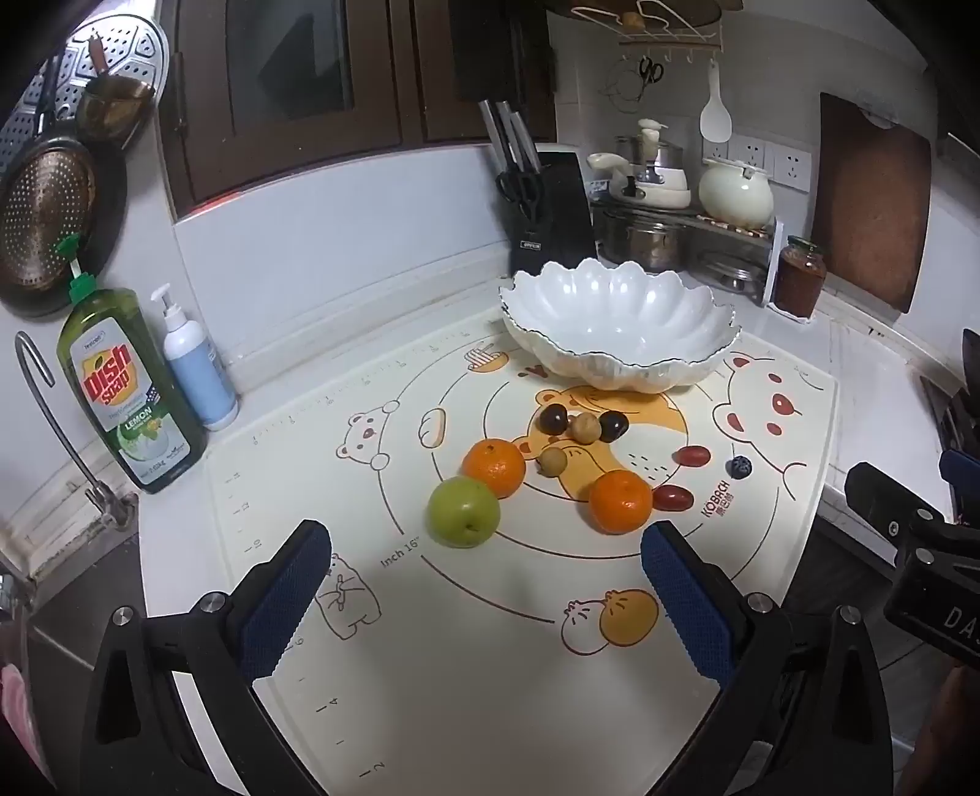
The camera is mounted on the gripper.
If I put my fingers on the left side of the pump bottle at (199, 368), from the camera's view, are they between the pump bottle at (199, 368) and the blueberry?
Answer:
no
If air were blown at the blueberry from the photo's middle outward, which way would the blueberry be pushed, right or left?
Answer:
right
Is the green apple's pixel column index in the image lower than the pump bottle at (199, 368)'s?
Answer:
no
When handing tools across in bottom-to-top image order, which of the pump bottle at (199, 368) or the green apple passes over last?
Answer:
the pump bottle
